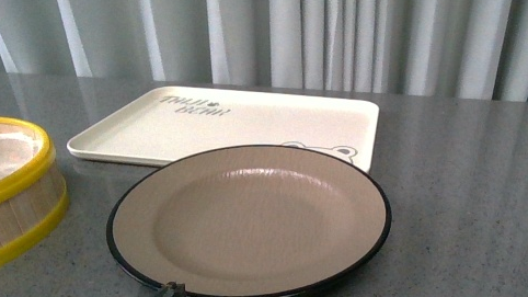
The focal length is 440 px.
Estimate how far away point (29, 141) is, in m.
0.437
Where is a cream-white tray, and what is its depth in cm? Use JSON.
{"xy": [170, 124], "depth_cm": 63.0}
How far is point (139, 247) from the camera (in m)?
0.315
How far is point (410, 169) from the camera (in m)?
0.517
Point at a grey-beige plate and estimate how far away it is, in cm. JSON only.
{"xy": [245, 223], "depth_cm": 38.0}
